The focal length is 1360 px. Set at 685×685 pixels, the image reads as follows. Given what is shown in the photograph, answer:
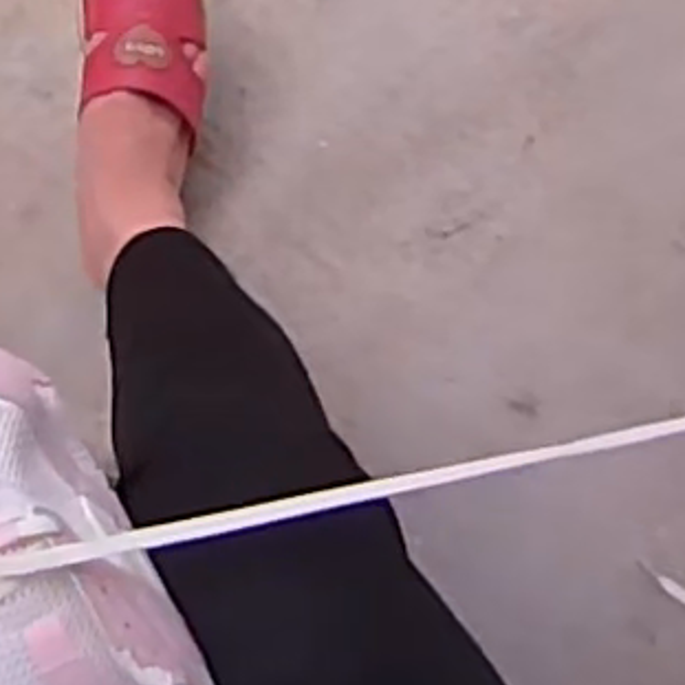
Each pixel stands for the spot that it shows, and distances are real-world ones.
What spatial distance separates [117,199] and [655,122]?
1.330 feet

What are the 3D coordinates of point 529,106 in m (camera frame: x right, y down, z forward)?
(0.137, -0.173, 1.014)

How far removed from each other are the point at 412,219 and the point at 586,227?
12.3cm

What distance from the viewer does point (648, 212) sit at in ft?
3.180

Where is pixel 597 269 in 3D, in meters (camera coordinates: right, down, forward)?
(0.177, -0.050, 0.957)

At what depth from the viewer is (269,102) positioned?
101.1 cm

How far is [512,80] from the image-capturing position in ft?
3.354

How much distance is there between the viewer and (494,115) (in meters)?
1.014

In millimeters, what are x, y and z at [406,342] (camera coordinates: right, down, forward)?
(44, 0, 957)

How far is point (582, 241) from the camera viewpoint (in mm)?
966

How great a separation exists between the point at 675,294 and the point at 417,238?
18.3 cm

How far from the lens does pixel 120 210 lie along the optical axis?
0.855m

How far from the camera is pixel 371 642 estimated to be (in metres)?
0.593

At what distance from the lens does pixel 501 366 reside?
94.5 centimetres

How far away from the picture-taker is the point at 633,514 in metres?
0.918
